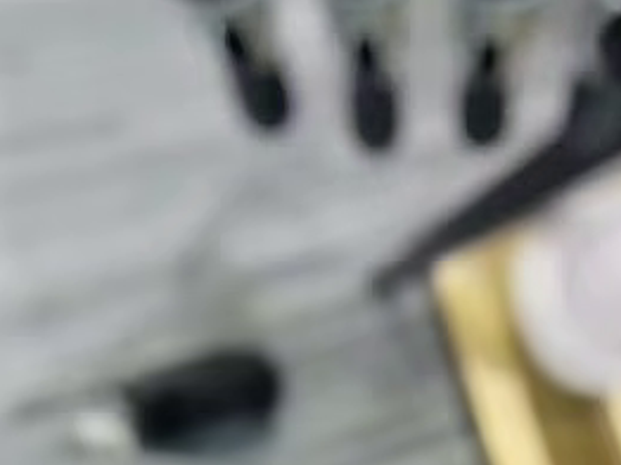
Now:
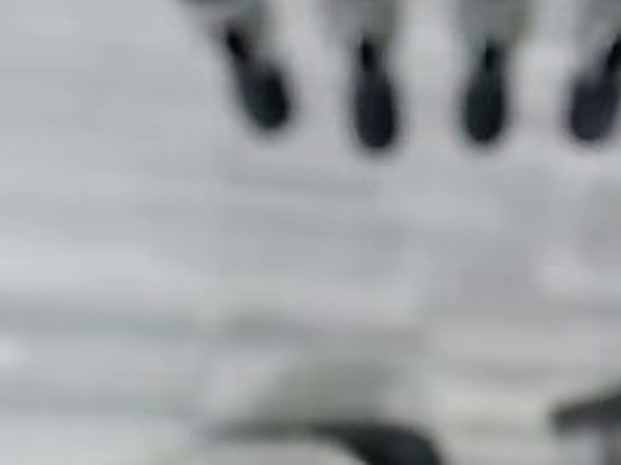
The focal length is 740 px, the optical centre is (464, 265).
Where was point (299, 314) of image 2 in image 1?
[68, 279]
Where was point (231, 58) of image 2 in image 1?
on the gripper
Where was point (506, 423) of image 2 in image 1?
[324, 314]
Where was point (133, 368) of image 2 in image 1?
out of view
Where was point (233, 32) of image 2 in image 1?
on the gripper
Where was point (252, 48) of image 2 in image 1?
on the gripper
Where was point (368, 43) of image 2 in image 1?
on the gripper
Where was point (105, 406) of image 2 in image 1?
out of view
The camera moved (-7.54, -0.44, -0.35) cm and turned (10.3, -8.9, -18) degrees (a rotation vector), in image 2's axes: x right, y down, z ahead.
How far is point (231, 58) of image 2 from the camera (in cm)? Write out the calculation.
Same point in image 1: it moves with the camera, so can't triangulate
Depth ≈ 14.1 cm
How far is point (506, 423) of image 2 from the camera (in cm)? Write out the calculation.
Same point in image 1: (324, 314)
Lens distortion: small
With the camera's turn undone = (324, 314) rotated by (-10.3, 8.9, 18) degrees = (408, 418)
Disparity in x = 408 − 506 = -98 px
Pixels from centre = 408 − 464 = -56 px
Depth = (focal length × move right − pixels from centre × move ahead) ÷ disparity = (740 × (-7.54) − (-56) × (-0.35)) ÷ (-98) = (-5579.6 − 19.6) ÷ (-98) = -5599.2 ÷ (-98) = 57.1 cm
